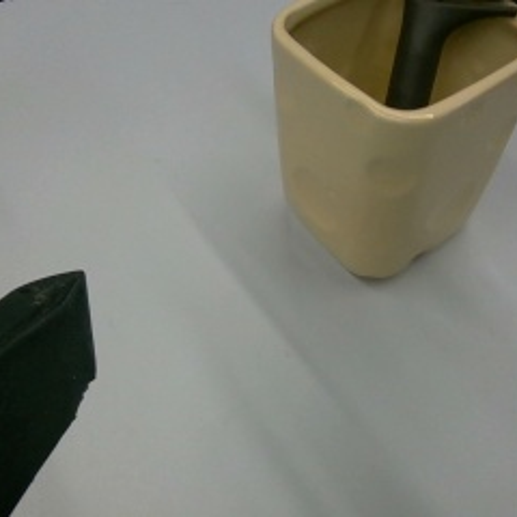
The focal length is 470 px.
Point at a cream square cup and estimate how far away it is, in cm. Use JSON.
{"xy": [386, 166], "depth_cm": 16.3}
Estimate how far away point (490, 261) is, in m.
0.240
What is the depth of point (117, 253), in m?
0.258
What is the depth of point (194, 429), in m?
0.206
